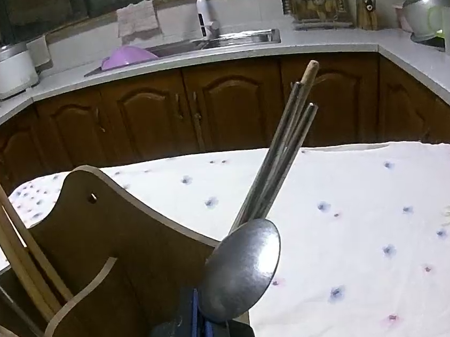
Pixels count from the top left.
Check which of the rice cooker at (12,64) and the spoon at (240,269) is farther from the camera.
the rice cooker

How long is the spoon at (240,269) in reality? A rough figure will do.
36 millimeters

